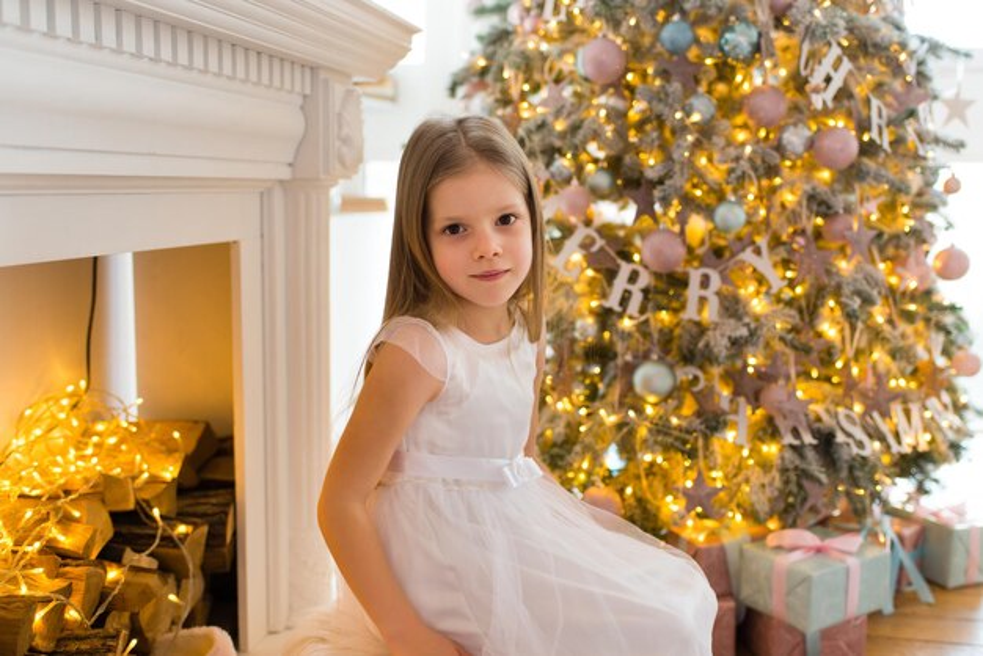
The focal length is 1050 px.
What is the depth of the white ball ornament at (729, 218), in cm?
227.3
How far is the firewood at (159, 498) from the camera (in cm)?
172.2
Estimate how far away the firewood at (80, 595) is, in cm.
145.5
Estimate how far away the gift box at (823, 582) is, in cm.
227.9
